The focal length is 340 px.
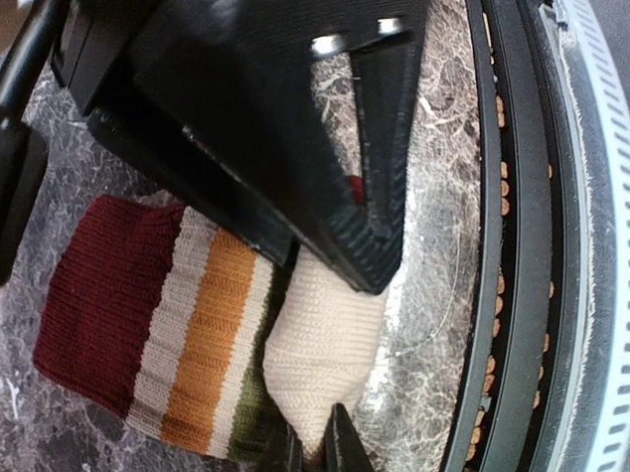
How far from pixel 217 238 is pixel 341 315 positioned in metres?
0.046

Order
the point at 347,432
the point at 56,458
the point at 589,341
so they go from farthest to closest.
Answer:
the point at 589,341
the point at 56,458
the point at 347,432

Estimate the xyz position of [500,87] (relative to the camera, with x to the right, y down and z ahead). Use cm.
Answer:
(9.5, -7.5, 14.5)

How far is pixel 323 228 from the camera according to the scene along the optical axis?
0.210 ft

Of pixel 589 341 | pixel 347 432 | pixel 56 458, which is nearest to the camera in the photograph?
pixel 347 432

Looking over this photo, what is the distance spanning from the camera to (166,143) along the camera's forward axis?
70 millimetres

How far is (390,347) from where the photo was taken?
0.373 feet

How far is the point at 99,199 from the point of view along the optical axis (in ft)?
0.363

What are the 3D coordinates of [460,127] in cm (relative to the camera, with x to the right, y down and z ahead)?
(6.3, -4.7, 13.4)

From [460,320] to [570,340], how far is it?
6.1 cm

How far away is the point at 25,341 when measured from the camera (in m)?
0.101

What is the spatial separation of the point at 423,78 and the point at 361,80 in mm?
88

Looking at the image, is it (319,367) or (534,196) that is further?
(534,196)

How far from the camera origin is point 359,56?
66 millimetres

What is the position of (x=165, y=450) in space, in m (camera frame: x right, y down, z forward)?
(-0.054, 0.078, 0.099)

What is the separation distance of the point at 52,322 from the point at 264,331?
0.276 feet

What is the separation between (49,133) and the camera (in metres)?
0.119

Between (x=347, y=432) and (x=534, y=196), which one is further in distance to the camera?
(x=534, y=196)

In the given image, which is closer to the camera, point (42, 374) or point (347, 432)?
point (347, 432)

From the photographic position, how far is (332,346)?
8.2 centimetres

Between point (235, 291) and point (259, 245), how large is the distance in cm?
1.9

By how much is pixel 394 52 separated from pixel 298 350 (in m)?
0.073

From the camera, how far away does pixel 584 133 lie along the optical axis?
0.138 metres
